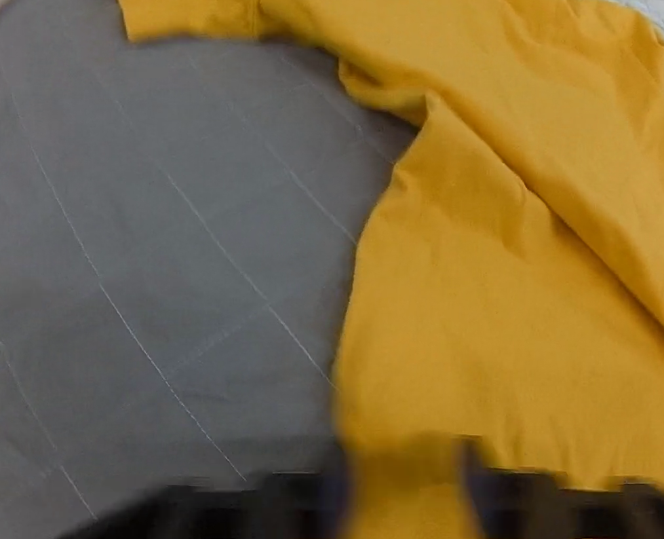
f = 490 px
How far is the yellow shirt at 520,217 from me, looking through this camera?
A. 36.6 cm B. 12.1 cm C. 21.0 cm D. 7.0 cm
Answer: C.
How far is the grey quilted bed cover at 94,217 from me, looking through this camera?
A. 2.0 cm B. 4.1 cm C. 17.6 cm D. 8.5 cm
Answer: C.
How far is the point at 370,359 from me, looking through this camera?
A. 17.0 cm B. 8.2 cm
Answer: A.
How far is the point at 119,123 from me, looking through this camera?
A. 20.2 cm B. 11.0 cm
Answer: A.
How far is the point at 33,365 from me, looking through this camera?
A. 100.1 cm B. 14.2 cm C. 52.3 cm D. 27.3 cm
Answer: B.
